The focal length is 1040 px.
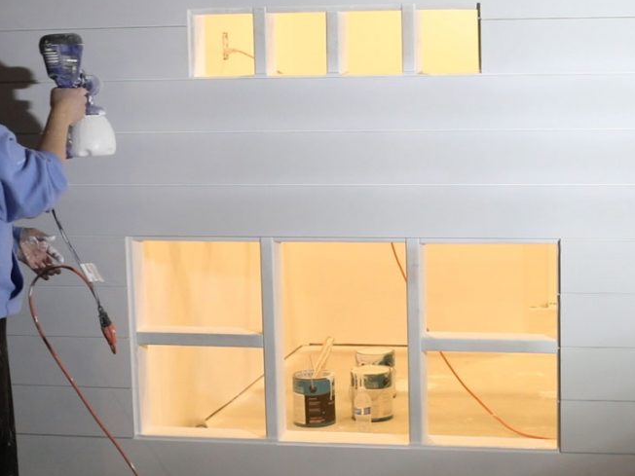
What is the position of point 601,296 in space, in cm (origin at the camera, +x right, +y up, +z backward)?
(66, -14, -242)

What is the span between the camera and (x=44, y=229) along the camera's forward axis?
2691 millimetres

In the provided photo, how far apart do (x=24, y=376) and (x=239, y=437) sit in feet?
1.94

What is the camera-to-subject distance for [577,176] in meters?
2.41

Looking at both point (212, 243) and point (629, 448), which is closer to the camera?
point (629, 448)

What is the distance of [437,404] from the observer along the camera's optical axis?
129 inches

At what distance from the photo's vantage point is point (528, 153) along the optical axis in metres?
2.43

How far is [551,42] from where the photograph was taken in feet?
7.91

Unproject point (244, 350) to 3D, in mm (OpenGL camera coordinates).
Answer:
(-245, -382, -3533)

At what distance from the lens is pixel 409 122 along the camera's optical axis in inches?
97.4

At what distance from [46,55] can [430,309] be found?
2132mm

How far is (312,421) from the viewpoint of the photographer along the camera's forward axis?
293 centimetres

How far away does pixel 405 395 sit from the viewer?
11.2ft

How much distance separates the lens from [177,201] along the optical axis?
103 inches

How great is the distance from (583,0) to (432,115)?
430mm

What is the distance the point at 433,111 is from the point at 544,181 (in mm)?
307

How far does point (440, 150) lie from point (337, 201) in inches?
10.9

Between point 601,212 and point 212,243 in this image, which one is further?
point 212,243

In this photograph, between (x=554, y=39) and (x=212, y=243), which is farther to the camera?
(x=212, y=243)

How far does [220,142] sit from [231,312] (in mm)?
926

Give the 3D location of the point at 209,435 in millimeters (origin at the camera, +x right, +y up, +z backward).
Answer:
(-275, -505, -2668)
